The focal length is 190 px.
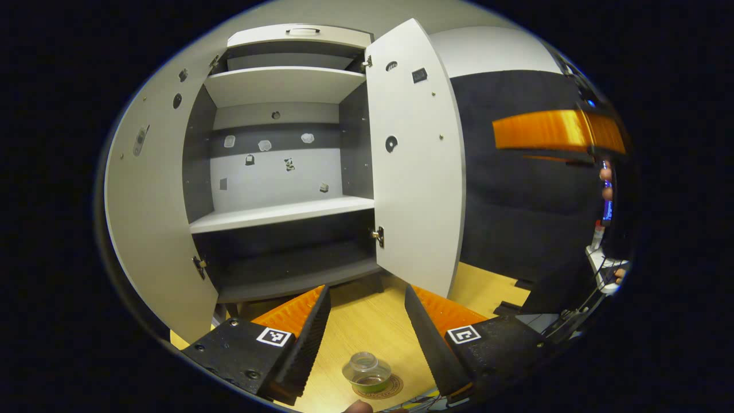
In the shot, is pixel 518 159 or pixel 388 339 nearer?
pixel 388 339

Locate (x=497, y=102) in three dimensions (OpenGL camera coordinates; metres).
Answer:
(0.855, 0.787, -0.756)

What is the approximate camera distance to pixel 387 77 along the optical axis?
0.32 m

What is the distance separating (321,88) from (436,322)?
0.68 m

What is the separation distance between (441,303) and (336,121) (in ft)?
2.36

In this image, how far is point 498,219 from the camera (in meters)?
0.83

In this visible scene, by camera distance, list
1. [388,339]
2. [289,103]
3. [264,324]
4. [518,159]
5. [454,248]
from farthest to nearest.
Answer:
1. [518,159]
2. [289,103]
3. [388,339]
4. [454,248]
5. [264,324]

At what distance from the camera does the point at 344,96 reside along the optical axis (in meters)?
0.55

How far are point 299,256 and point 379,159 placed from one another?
1.391ft

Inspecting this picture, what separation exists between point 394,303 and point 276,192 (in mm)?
560

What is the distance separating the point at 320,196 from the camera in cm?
66.3

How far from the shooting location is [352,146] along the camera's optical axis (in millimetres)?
558

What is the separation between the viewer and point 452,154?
23.7 cm

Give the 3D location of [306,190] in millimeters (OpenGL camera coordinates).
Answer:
(-214, 77, -633)

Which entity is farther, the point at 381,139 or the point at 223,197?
the point at 223,197

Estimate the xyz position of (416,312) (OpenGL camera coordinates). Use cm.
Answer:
(3.4, -8.0, -10.4)

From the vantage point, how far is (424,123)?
270 mm

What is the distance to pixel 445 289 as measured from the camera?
0.910ft

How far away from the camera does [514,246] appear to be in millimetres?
846

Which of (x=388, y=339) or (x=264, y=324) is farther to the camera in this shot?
(x=388, y=339)

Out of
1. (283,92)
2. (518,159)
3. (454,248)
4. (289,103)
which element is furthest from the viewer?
(518,159)

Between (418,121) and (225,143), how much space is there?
0.59 m

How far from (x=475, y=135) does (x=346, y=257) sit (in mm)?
953
